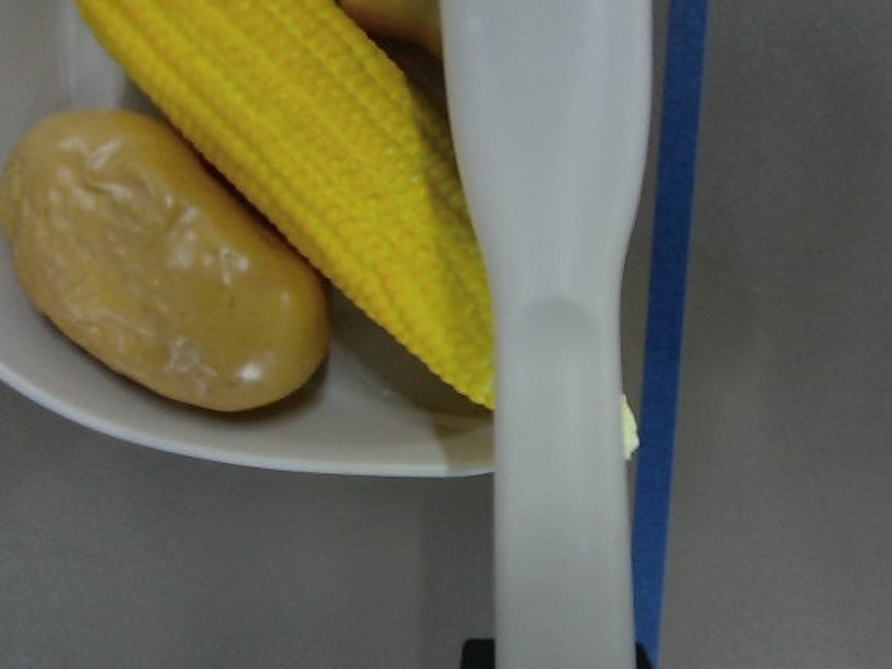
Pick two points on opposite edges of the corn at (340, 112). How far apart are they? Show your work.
Real size ~ 4.7 cm
Edge pixels: (250, 200), (393, 63)
Size in pixels = sqrt((393 - 250)**2 + (200 - 63)**2) = 198 px
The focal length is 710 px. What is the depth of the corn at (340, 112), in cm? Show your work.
Depth = focal length * real size / size in pixels = 710 * 4.7 / 198 = 16.9 cm
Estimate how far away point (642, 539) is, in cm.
20.9
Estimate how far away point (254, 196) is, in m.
0.168
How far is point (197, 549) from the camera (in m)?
0.232
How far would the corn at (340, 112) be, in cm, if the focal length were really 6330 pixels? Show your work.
Depth = focal length * real size / size in pixels = 6330 * 4.7 / 198 = 150.3 cm
